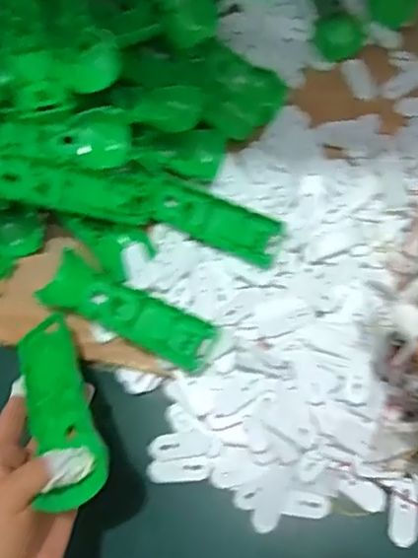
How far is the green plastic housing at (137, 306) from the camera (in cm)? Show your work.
Endpoints: (55, 275), (207, 356)
Real size ~ 14.9 cm
Apparent size = sqrt((207 - 55)**2 + (356 - 275)**2) = 172 px
Focal length ~ 580 px
Depth = focal length * real size / apparent size = 580 * 14.9 / 172 = 50.2 cm
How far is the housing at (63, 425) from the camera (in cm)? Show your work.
Endpoints: (55, 313), (74, 509)
Real size ~ 14.0 cm
Apparent size = sqrt((74 - 55)**2 + (509 - 313)**2) = 197 px
Depth = focal length * real size / apparent size = 580 * 14.0 / 197 = 41.2 cm
